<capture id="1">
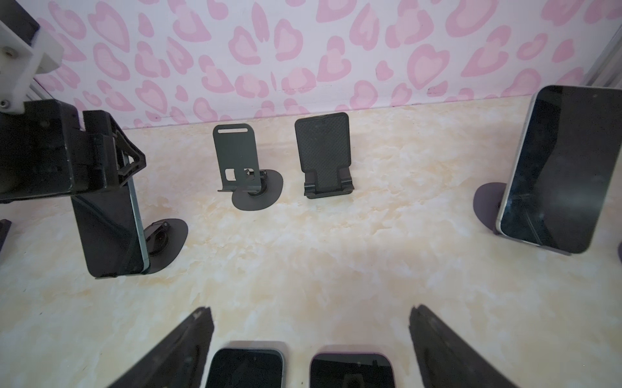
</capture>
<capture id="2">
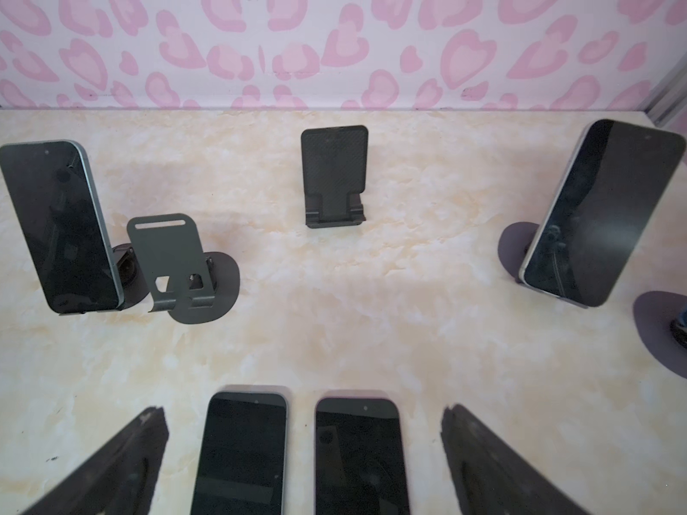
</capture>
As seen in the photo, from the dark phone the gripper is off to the right.
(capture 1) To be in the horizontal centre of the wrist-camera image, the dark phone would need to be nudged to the left.
